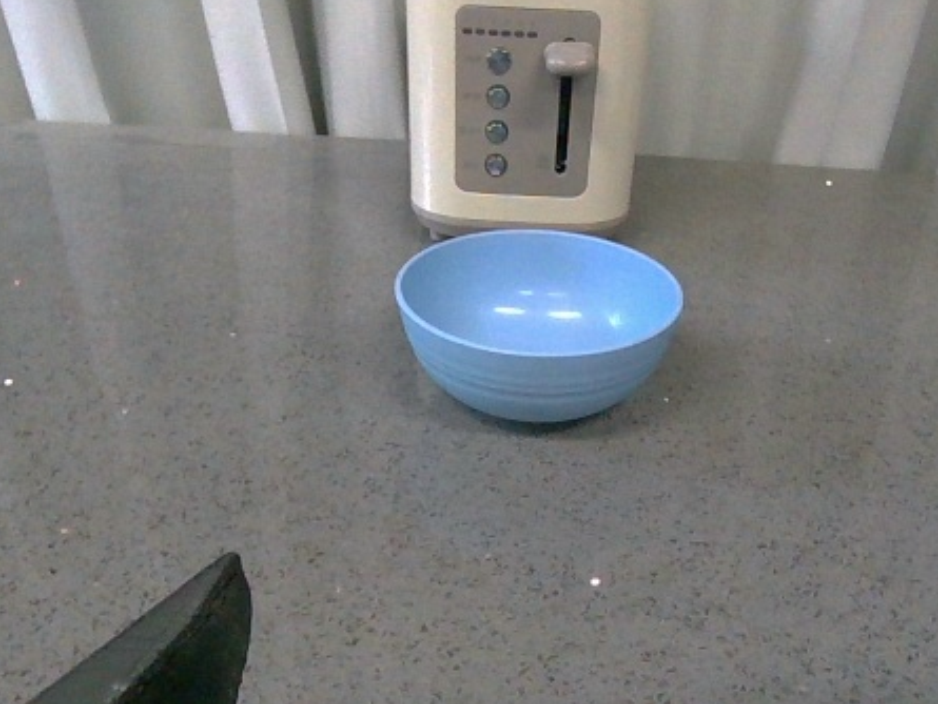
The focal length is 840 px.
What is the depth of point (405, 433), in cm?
38.3
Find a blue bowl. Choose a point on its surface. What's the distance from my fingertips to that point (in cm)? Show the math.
Where the fingertips would meet: pixel (587, 585), depth ≈ 10.2 cm
Blue bowl: pixel (540, 325), depth ≈ 46.0 cm
Ahead = object depth − fingertip depth = 46.0 − 10.2 = 35.8 cm
Right of the fingertips ≈ 0.6 cm
Down from the fingertips ≈ -6.7 cm
Total distance = √(ahead² + right² + down²) = √(35.8² + 0.6² + (-6.7)²) = 36.4 cm
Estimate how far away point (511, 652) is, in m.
0.277
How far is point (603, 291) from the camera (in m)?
0.453
